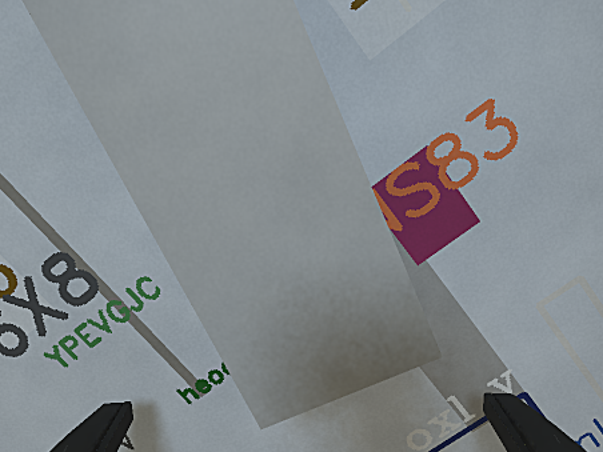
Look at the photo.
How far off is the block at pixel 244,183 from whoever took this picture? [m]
0.078

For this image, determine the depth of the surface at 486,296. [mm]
131

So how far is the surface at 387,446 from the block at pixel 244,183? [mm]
100

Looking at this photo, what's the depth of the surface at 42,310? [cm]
12.7

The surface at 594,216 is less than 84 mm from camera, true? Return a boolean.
false

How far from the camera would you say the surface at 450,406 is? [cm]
13.9

